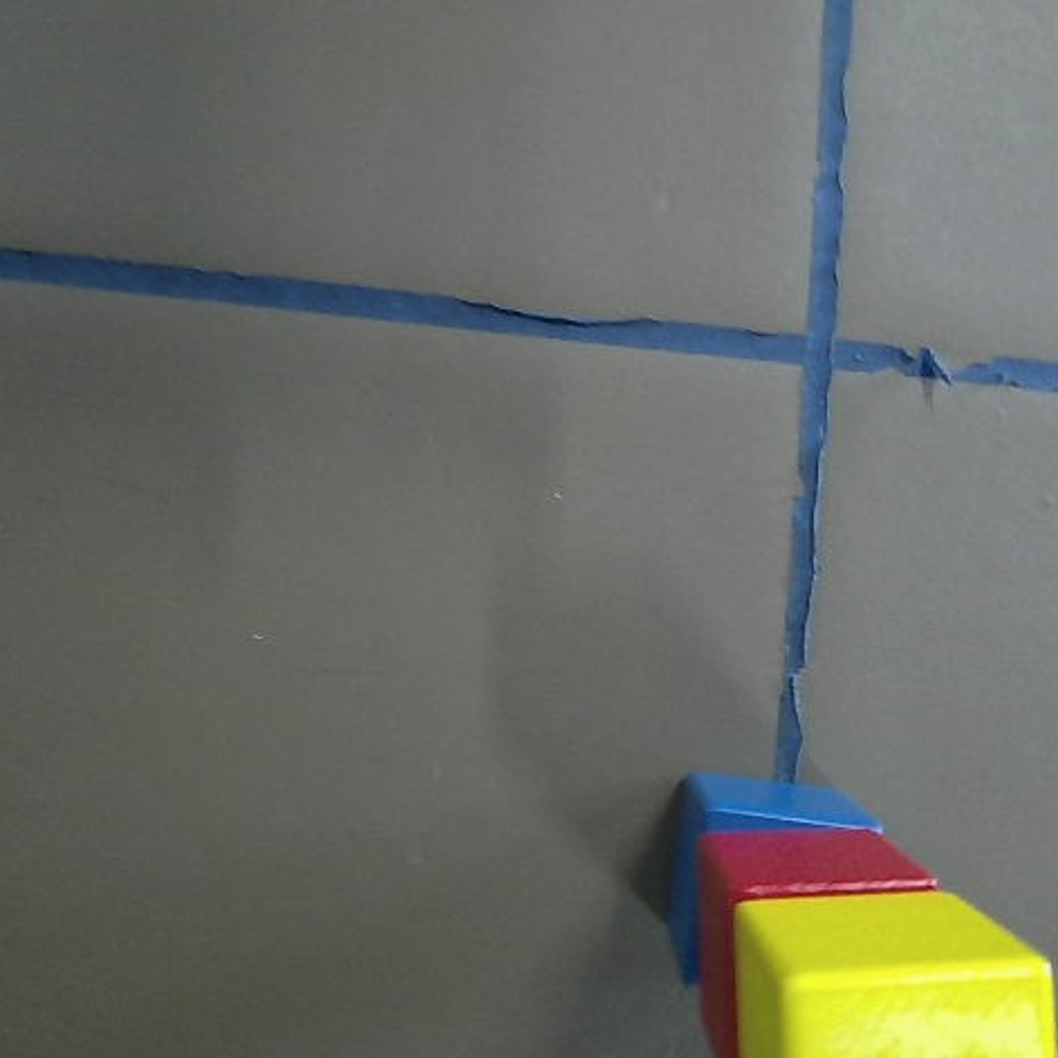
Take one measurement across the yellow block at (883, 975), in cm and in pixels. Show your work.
Real size ≈ 6.0 cm
Endpoints: (738, 975), (1050, 975)
Size in the image = 1050 − 738 = 312 px
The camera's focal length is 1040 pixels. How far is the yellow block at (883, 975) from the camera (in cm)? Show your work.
Distance from the camera = focal length × real size ÷ size in the image = 1040 × 6.0 ÷ 312 = 20.0 cm
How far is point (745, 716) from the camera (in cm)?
33.3
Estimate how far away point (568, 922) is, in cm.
32.5
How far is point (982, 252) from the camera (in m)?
0.347
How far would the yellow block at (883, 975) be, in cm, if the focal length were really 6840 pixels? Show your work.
Distance from the camera = focal length × real size ÷ size in the image = 6840 × 6.0 ÷ 312 = 131.5 cm
